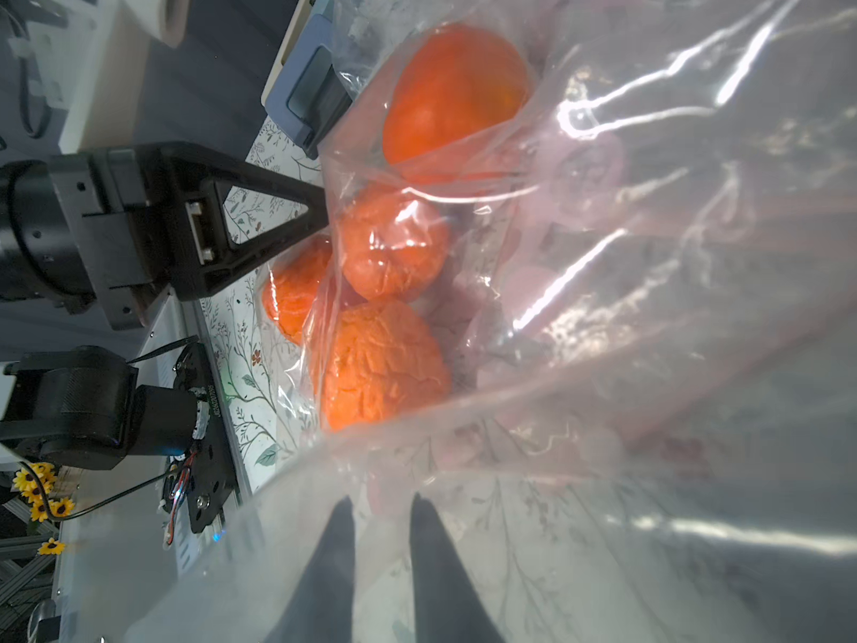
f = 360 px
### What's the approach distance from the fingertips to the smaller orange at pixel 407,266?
0.09 meters.

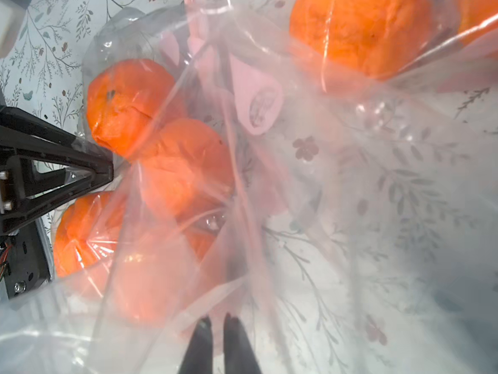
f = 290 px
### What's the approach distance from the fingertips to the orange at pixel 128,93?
0.13 meters.

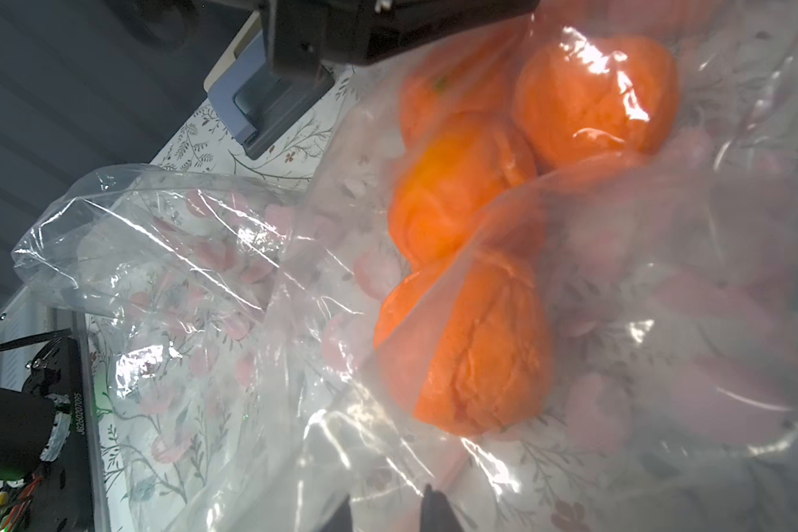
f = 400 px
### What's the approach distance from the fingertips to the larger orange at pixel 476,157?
0.12 meters.

